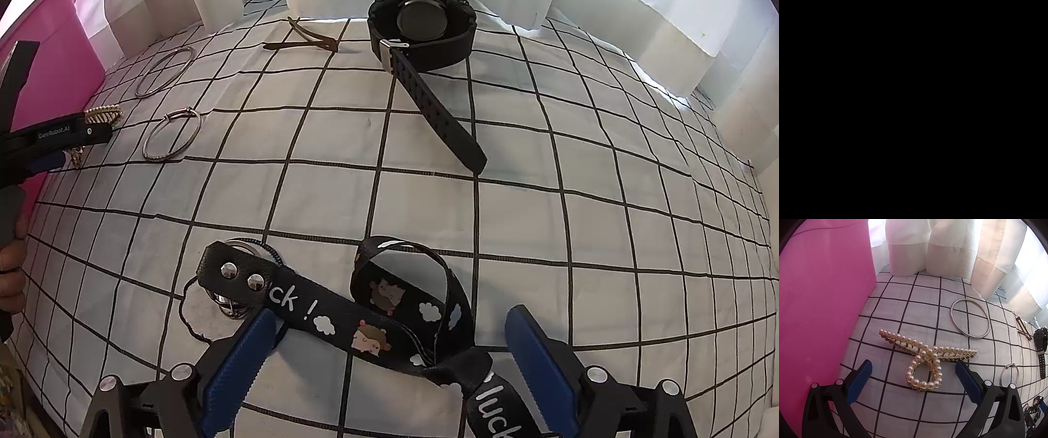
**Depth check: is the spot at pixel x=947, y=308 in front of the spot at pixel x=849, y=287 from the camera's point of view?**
No.

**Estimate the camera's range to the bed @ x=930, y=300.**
152 millimetres.

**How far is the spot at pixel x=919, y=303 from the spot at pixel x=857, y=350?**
110 millimetres.

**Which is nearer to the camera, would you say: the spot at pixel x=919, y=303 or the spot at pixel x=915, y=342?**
The spot at pixel x=915, y=342.

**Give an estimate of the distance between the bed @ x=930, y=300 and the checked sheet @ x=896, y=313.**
56 millimetres.

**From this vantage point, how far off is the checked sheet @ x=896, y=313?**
142 millimetres.

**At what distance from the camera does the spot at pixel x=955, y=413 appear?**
84 millimetres.

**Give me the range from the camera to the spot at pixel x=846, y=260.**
72 millimetres.

